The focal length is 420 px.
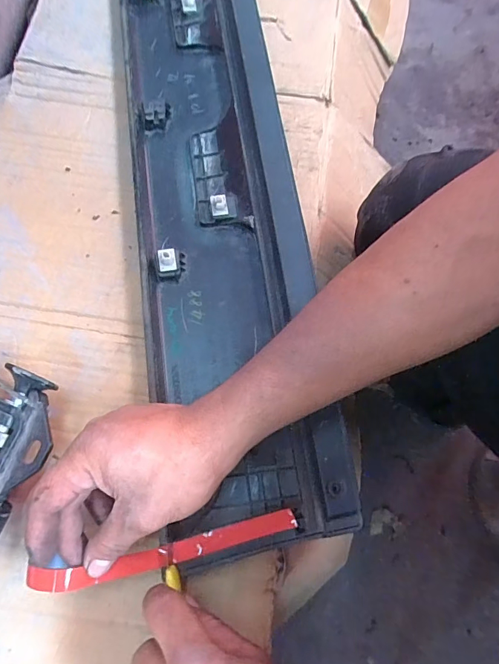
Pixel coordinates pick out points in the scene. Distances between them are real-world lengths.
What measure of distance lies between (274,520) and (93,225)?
0.29 meters

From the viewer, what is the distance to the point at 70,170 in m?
0.40

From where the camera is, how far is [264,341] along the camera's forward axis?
343mm

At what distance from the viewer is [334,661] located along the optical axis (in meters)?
0.58

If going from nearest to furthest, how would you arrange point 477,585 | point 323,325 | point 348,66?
point 323,325 → point 348,66 → point 477,585

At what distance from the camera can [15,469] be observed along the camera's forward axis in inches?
11.06

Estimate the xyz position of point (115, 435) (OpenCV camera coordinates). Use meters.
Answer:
(-0.079, 0.061, 0.244)

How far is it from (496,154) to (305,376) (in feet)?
0.53

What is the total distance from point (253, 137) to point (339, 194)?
4.19 inches

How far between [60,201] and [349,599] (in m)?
0.64

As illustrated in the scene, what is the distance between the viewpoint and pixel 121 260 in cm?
37.7

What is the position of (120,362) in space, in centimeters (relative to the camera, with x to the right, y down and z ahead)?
(-10.7, 2.5, 34.3)

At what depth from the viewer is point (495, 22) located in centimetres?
107.9

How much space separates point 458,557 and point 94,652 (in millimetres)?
574

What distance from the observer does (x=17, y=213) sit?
0.38 meters

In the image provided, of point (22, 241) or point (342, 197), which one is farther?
point (342, 197)

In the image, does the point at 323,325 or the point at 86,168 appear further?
the point at 86,168

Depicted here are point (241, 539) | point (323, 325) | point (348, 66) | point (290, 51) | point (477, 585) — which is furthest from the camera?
point (477, 585)

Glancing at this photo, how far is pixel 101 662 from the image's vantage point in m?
0.28

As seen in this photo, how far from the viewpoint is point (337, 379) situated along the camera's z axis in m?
0.25

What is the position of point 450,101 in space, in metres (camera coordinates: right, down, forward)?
(0.455, -0.523, 0.987)

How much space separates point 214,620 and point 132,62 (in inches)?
18.92
